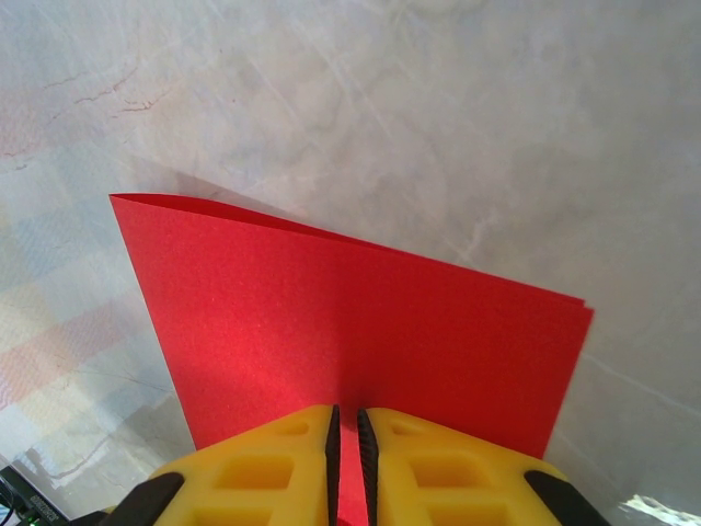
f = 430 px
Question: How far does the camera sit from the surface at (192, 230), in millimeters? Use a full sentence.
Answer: The camera sees the surface at (192, 230) at a depth of 92 mm.

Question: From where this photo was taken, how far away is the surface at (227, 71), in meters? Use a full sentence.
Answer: From the viewpoint of this photo, the surface at (227, 71) is 0.073 m away.

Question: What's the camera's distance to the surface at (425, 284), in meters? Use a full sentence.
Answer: In this image, the depth of the surface at (425, 284) is roughly 0.068 m.

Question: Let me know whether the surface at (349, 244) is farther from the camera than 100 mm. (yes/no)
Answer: no

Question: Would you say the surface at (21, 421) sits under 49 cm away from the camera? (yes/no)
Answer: yes

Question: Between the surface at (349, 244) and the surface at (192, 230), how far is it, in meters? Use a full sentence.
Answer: A straight line from the surface at (192, 230) to the surface at (349, 244) would be 0.040 m long.

